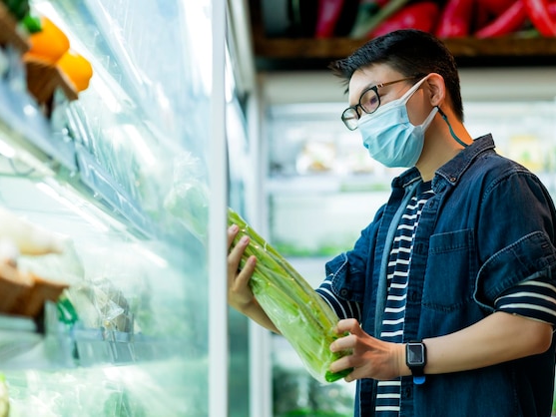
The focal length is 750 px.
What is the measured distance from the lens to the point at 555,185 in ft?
12.6

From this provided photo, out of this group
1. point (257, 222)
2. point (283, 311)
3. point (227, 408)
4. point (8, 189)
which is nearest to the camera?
point (8, 189)

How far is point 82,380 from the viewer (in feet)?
4.48

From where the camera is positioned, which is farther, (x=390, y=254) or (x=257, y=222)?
(x=257, y=222)

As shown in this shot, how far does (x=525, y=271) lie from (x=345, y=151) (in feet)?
8.73

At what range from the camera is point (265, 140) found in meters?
3.74

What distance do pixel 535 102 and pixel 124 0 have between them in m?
2.79

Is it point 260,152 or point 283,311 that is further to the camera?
point 260,152

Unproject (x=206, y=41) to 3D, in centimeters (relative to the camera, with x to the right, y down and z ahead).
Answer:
(-16, -36, 164)

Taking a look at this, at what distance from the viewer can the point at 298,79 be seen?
12.0 feet

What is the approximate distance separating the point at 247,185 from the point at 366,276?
1.69 metres

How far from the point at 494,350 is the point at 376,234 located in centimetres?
51

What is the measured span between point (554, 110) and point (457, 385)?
2761 millimetres

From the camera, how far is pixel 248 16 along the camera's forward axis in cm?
311

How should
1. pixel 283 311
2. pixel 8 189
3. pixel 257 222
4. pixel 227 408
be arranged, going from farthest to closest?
pixel 257 222, pixel 283 311, pixel 227 408, pixel 8 189

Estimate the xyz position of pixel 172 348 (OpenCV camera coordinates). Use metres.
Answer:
(-0.19, 0.26, 1.38)

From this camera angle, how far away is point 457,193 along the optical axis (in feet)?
5.41

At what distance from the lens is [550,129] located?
398cm

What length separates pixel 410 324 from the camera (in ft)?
5.35

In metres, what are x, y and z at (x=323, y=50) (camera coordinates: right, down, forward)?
(0.21, -0.74, 3.51)

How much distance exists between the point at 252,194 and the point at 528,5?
5.21 feet

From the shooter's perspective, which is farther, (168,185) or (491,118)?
(491,118)

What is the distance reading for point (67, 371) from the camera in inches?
52.9
